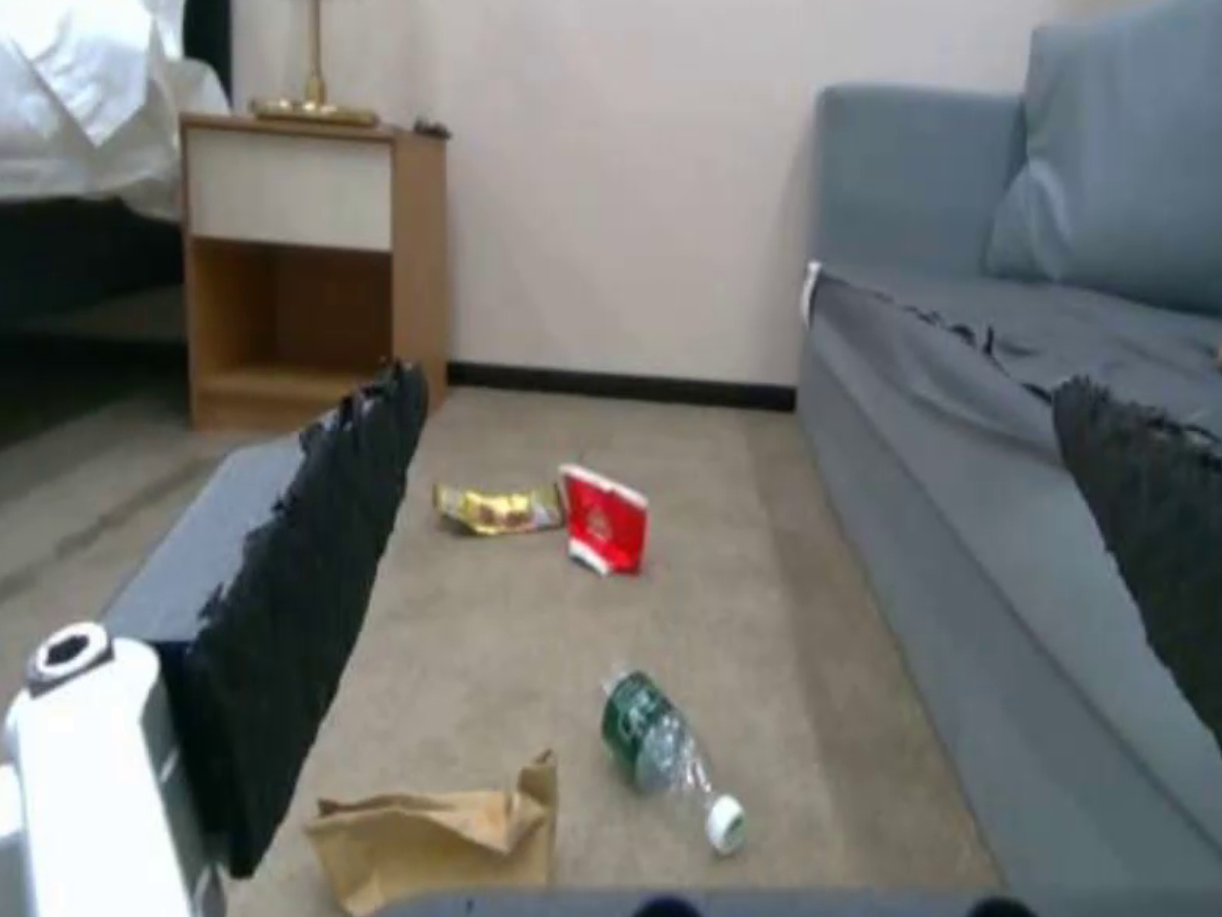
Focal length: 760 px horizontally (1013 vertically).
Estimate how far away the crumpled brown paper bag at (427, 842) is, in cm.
55.0
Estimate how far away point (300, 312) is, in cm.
171.5
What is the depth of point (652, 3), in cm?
172.2
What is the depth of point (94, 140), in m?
1.146
